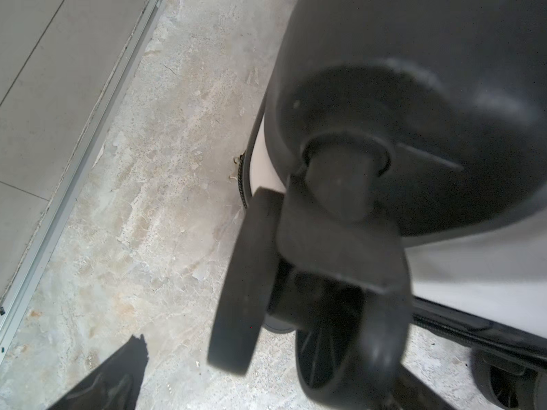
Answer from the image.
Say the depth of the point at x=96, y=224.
The depth is 22.3 centimetres.
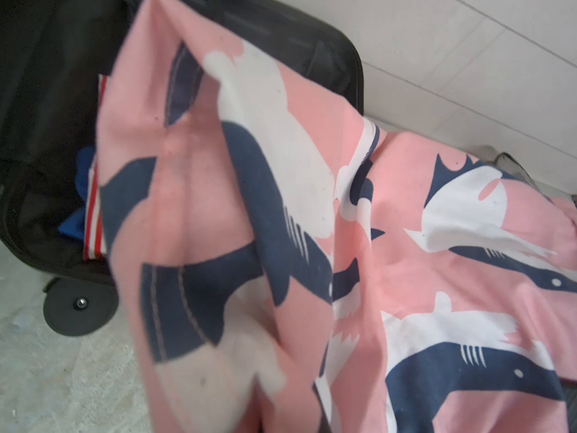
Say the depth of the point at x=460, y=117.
The depth is 55.4 centimetres.
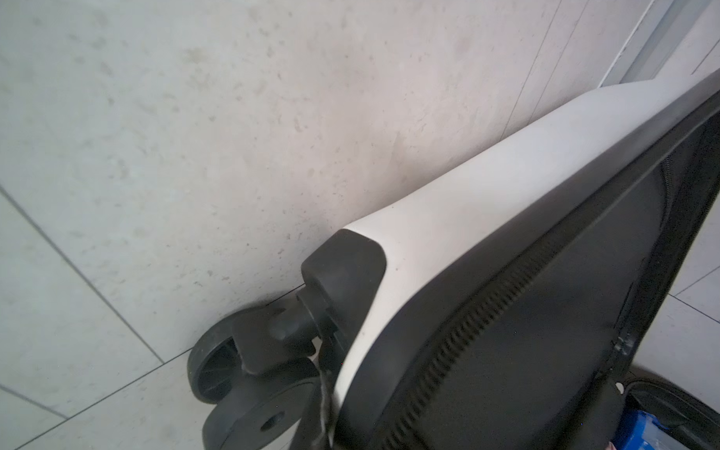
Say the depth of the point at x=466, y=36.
The depth is 14.7 centimetres.
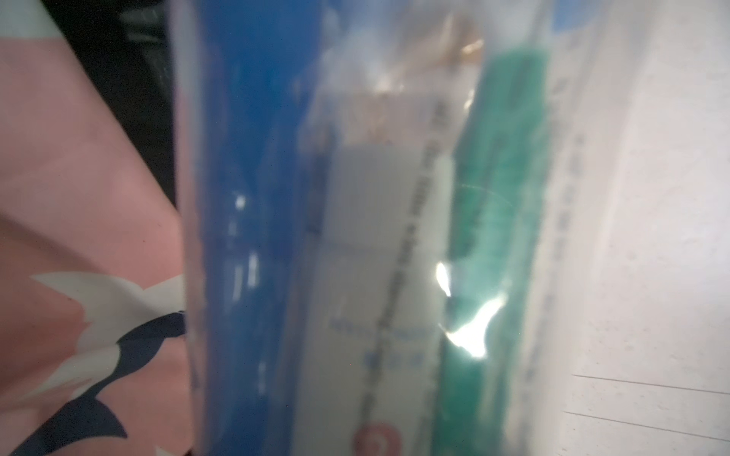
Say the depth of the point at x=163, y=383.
The depth is 10.6 centimetres.
